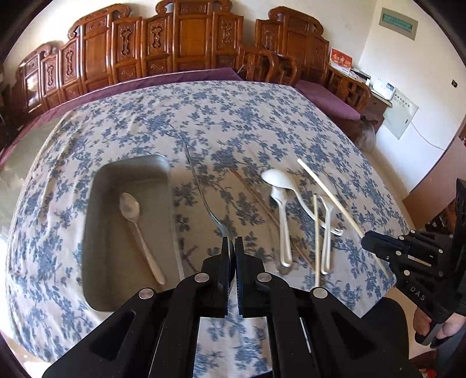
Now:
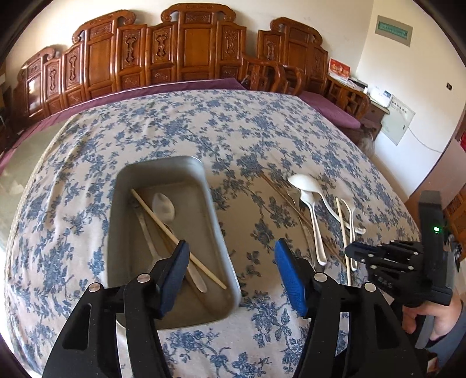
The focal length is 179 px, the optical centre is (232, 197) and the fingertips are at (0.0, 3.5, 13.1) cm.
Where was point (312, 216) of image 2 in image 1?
[281, 215]
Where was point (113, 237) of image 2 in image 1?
[89, 232]
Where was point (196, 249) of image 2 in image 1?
[157, 244]
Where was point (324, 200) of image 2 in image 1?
[299, 197]
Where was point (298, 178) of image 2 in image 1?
[272, 173]
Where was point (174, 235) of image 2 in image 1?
[139, 232]
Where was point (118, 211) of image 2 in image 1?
[93, 208]
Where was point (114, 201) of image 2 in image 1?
[91, 200]
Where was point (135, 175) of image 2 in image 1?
[111, 174]
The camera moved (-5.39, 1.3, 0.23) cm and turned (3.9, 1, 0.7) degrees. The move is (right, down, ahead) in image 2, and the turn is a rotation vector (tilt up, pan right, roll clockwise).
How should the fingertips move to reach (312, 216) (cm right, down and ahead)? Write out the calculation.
Same point in image 1: (281, 215)
Lens distortion: too large to triangulate
Depth ≈ 25.1 cm
Right of the camera ≈ 12.1 cm
Down from the camera ≈ 2.9 cm
Offset = (right, down, depth) − fingertips = (12.1, 2.9, 25.1) − (0.0, 3.5, 13.1) = (12.1, -0.6, 12.0) cm
Would the fingertips close on that exact spot? no
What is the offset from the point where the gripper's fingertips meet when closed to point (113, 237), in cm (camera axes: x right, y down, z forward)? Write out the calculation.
Same point in image 1: (89, 232)
Lens distortion: too large to triangulate
Depth ≈ 16.2 cm
Right of the camera ≈ -13.1 cm
Down from the camera ≈ 4.4 cm
Offset = (right, down, depth) − fingertips = (-13.1, 4.4, 16.2) − (0.0, 3.5, 13.1) = (-13.1, 0.9, 3.1) cm
Would the fingertips close on that exact spot? no
